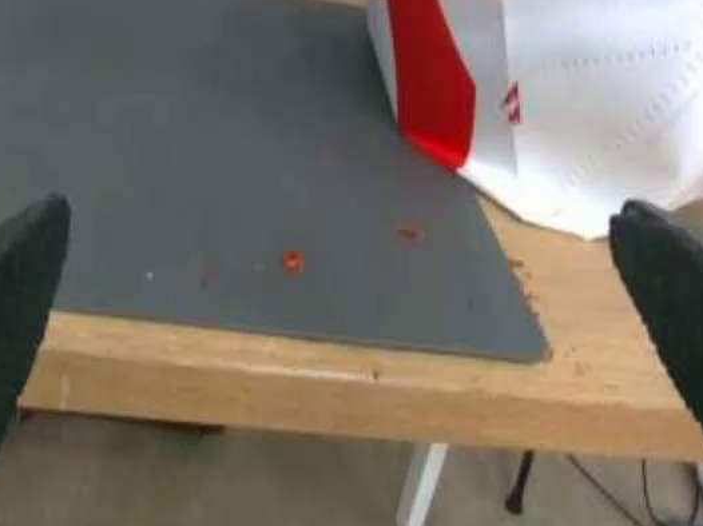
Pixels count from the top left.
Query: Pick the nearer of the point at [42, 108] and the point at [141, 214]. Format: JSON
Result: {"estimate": "point at [141, 214]"}
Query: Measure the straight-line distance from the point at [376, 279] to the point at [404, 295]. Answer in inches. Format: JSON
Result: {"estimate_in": 0.5}
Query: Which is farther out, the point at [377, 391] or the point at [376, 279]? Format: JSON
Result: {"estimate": "point at [376, 279]"}
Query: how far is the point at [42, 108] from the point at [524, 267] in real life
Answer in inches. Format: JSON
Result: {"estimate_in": 10.1}
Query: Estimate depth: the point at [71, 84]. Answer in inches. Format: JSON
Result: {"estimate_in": 14.1}
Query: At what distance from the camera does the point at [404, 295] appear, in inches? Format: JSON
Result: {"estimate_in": 11.0}
